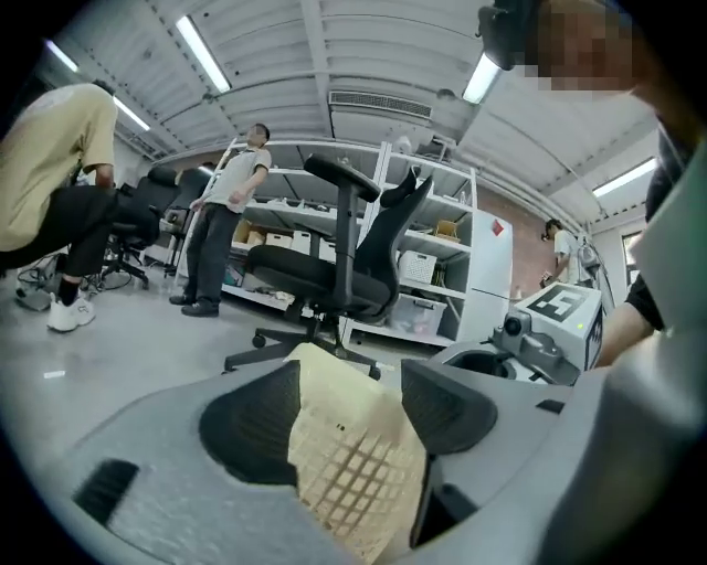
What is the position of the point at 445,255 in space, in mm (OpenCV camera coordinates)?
(983, -255, 1633)

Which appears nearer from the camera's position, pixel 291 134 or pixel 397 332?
pixel 397 332

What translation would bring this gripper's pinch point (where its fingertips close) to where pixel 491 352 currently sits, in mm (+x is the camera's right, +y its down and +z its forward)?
(128, 19, 19)

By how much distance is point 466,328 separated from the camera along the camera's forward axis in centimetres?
130.8

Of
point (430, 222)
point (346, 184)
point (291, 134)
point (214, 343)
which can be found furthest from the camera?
point (291, 134)

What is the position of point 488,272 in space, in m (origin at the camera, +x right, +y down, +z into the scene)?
(1.316, -0.071, 1.360)

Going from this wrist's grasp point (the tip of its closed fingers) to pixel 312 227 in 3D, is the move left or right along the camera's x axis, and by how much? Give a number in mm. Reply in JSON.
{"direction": "left", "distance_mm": 255}

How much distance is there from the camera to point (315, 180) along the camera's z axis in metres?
1.545

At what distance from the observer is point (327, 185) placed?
5.298 ft

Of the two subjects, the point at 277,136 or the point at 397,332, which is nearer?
the point at 397,332

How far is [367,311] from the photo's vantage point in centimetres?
61.3

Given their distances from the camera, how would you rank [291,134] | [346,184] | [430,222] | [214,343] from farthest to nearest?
[291,134] > [430,222] > [214,343] > [346,184]

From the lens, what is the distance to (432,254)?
67.60 inches

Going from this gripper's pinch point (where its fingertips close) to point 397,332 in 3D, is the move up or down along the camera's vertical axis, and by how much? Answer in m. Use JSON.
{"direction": "down", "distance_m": 0.375}

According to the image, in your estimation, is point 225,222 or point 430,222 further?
point 430,222

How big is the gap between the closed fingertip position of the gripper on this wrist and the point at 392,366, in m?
0.999

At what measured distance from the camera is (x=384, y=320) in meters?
1.344

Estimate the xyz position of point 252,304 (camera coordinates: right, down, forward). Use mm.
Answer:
(-1167, 287, 1747)

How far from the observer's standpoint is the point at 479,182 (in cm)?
206.4

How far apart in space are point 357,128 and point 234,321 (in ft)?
8.786

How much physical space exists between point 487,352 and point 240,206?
140.7cm

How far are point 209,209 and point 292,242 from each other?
2.350 ft

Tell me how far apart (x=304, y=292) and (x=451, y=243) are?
1.360 m

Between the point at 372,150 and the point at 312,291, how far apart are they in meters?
1.692

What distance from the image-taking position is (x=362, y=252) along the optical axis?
879 millimetres

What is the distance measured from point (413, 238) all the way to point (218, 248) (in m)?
1.517

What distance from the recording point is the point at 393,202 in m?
0.933
